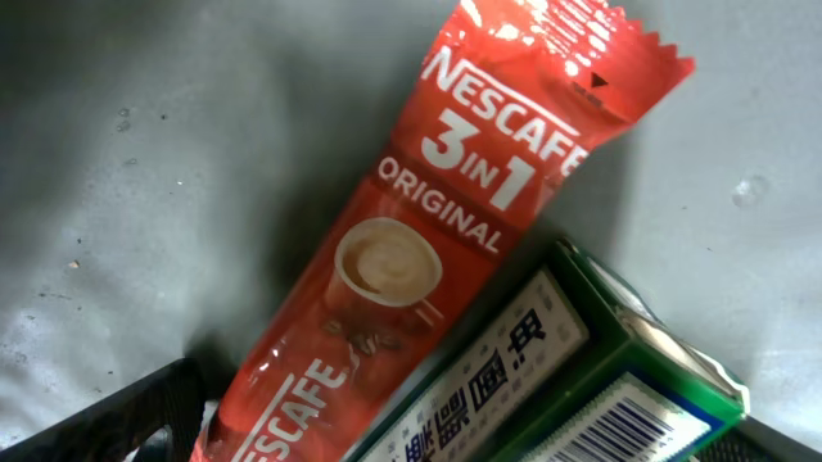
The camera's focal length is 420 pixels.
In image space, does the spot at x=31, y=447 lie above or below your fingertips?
below
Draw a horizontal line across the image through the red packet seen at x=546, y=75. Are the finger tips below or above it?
below
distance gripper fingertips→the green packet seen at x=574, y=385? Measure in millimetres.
around 43 millimetres
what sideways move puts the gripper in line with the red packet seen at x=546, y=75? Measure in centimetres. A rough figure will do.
2 centimetres right
